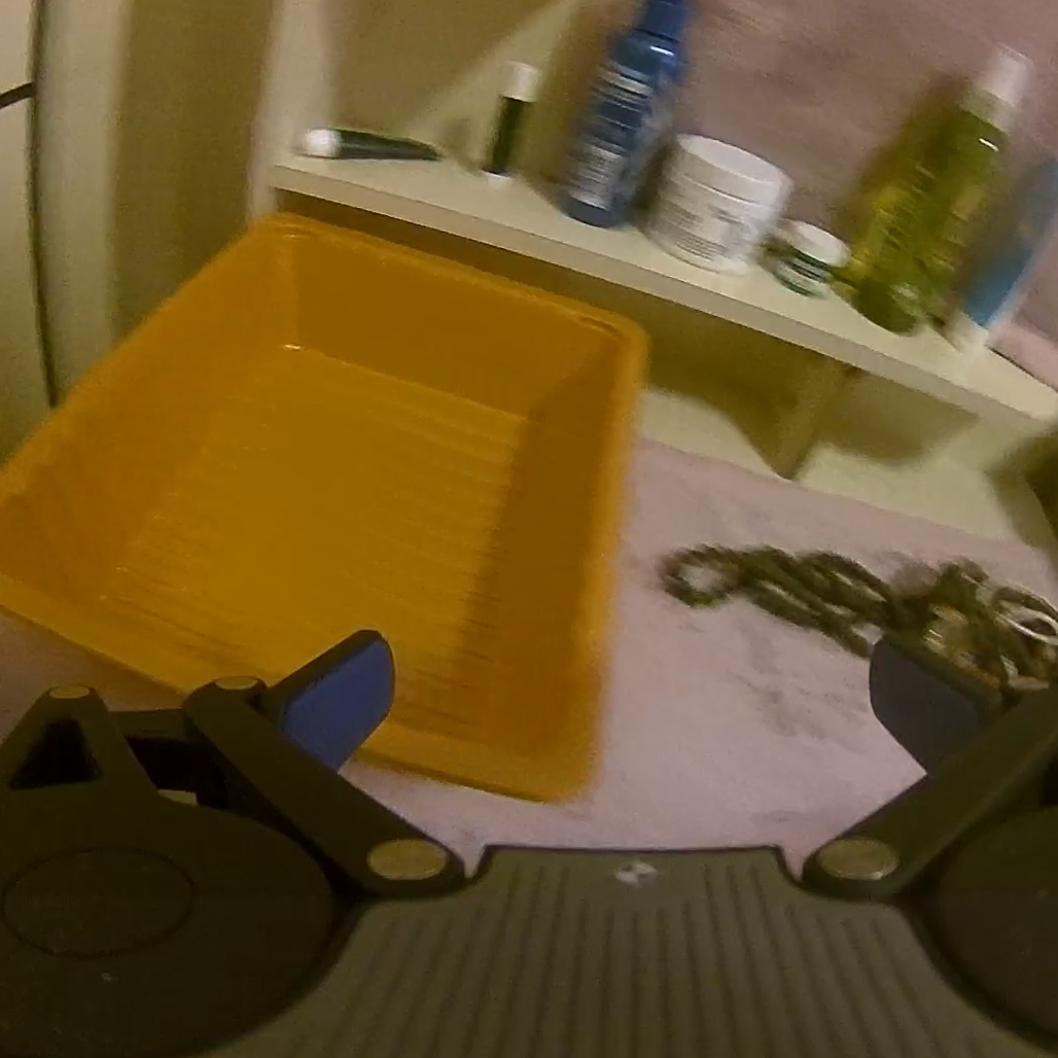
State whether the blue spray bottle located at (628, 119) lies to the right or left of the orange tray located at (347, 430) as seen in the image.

right

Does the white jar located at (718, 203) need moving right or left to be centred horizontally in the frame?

left

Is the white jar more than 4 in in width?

no

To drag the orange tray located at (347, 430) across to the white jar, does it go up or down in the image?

up

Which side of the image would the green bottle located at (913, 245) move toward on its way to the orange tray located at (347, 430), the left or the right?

left

